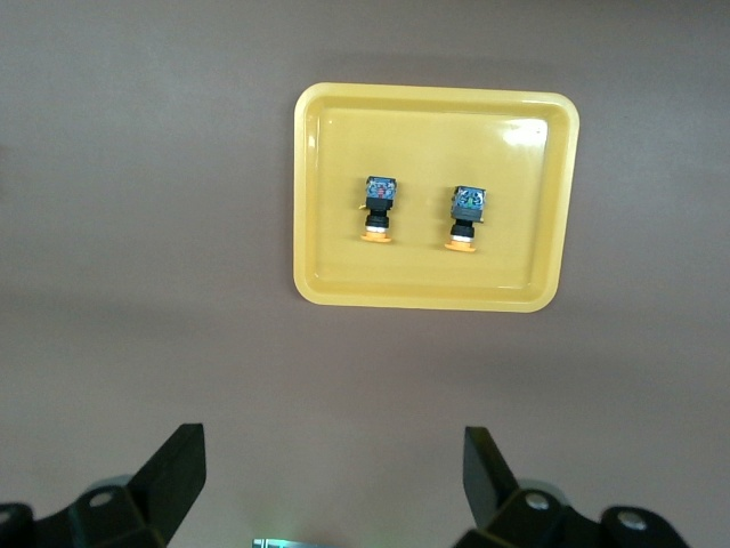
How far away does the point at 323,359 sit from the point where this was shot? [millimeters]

About 604 mm.

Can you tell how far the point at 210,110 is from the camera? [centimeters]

About 53.5 cm.

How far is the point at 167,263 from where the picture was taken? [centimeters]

About 57.6 cm.

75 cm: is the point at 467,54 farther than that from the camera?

No.

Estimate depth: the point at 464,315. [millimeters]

About 590 mm.

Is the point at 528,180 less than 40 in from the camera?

Yes.

